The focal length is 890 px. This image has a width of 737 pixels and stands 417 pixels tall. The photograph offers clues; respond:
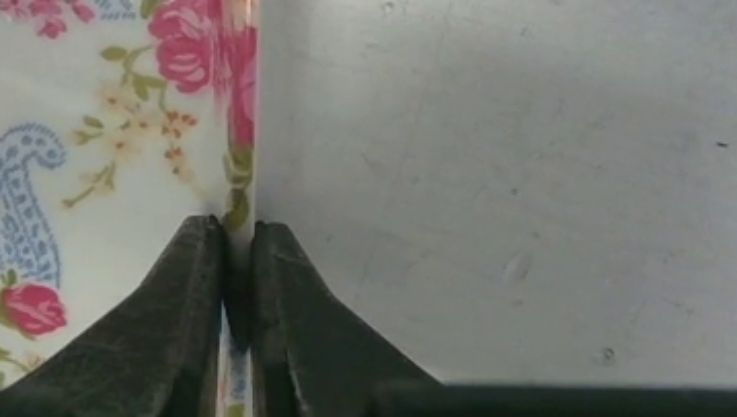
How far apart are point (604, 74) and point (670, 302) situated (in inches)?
1.56

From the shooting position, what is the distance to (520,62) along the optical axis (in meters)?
0.133

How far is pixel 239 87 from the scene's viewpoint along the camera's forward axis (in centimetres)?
14.3

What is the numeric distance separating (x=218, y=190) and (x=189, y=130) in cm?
1.2

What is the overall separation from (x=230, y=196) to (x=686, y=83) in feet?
0.242

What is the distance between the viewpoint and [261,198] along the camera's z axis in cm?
15.1

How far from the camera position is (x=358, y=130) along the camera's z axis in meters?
0.142

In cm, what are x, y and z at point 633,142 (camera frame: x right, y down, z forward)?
(3.8, -1.0, 13.6)

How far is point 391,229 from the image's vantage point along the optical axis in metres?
0.150

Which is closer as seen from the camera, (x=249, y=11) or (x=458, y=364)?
(x=249, y=11)

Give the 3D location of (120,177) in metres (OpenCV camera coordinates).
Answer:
(-0.045, -0.006, 0.158)

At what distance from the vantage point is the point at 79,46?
148mm

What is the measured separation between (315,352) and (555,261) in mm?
68

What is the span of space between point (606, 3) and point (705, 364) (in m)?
0.062

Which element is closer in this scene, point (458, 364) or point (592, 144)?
point (592, 144)

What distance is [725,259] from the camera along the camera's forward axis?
0.143m

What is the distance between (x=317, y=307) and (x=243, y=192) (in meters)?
0.052

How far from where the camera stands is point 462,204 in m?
0.145

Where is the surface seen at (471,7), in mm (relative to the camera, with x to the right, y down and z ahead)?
(15, -29, 130)

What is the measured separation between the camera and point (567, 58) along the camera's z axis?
132mm

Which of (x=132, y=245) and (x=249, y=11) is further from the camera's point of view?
(x=132, y=245)
